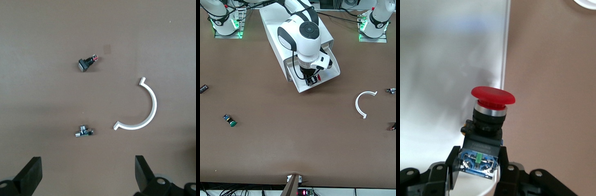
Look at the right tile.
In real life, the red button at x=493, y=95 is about 1.5 in long.
